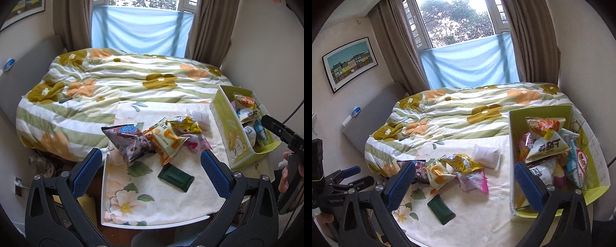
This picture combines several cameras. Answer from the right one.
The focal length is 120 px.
A ruler laid along the white packet at 485,153 would read about 9.4 centimeters.
The Euclidean distance from the pink packet at 473,180 to the dark green bar at 441,209 measures 13.1 centimeters.
A grasp on the white packet at 485,153 requires a jaw opening of about 6.4 centimeters.
